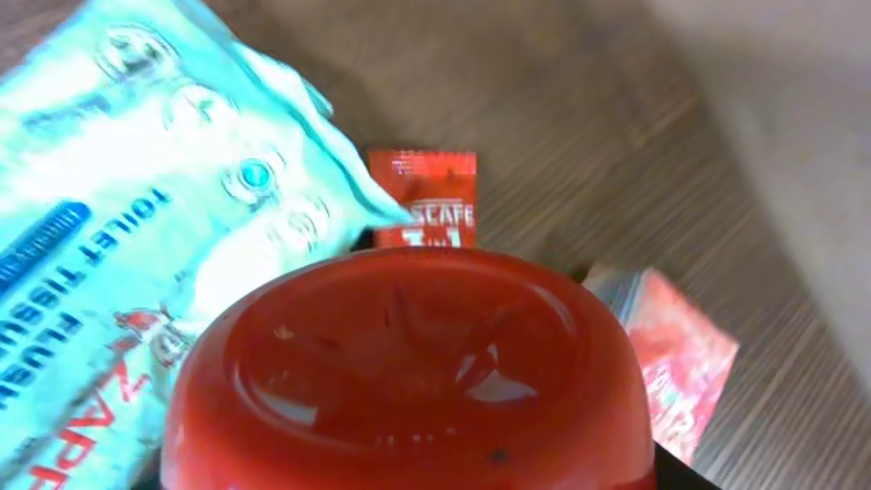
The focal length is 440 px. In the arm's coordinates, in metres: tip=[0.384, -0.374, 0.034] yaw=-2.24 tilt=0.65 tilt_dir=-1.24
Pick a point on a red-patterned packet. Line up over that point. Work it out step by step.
Red-patterned packet: pixel (681, 353)
Spot straight below the gripper: (380, 373)
Error right in the image ≈ 0.092 m
Error up in the image ≈ 0.005 m
Image right, in the arm's axes = (cos(yaw), sin(yaw)) = (cos(-2.24), sin(-2.24)) = (-0.620, -0.784)
Image up, in the arm's axes = (-sin(yaw), cos(yaw)) = (0.784, -0.620)
Move = error right × image right + error up × image up = 0.092 × (-0.620, -0.784) + 0.005 × (0.784, -0.620) = (-0.053, -0.075) m
New position = tip + move = (0.384, -0.374) + (-0.053, -0.075) = (0.331, -0.449) m
Length of the move = √((-0.053)² + (-0.075)²) = 0.092 m
Lined up already (within 0.02 m)? 0.092 ≥ 0.02, so no
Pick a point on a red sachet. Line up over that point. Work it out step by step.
Red sachet: pixel (429, 198)
Spot straight below the gripper: (380, 373)
Error right in the image ≈ 0.009 m
Error up in the image ≈ 0.051 m
Image right, in the arm's axes = (cos(yaw), sin(yaw)) = (cos(-2.24), sin(-2.24)) = (-0.620, -0.784)
Image up, in the arm's axes = (-sin(yaw), cos(yaw)) = (0.784, -0.620)
Move = error right × image right + error up × image up = 0.009 × (-0.620, -0.784) + 0.051 × (0.784, -0.620) = (0.034, -0.039) m
New position = tip + move = (0.384, -0.374) + (0.034, -0.039) = (0.418, -0.413) m
Length of the move = √(0.034² + (-0.039)²) = 0.052 m
Lined up already (within 0.02 m)? 0.052 ≥ 0.02, so no
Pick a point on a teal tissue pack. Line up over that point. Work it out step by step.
Teal tissue pack: pixel (136, 218)
Spot straight below the gripper: (380, 373)
Error right in the image ≈ -0.059 m
Error up in the image ≈ 0.040 m
Image right, in the arm's axes = (cos(yaw), sin(yaw)) = (cos(-2.24), sin(-2.24)) = (-0.620, -0.784)
Image up, in the arm's axes = (-sin(yaw), cos(yaw)) = (0.784, -0.620)
Move = error right × image right + error up × image up = -0.059 × (-0.620, -0.784) + 0.040 × (0.784, -0.620) = (0.068, 0.021) m
New position = tip + move = (0.384, -0.374) + (0.068, 0.021) = (0.452, -0.353) m
Length of the move = √(0.068² + 0.021²) = 0.071 m
Lined up already (within 0.02 m)? 0.071 ≥ 0.02, so no
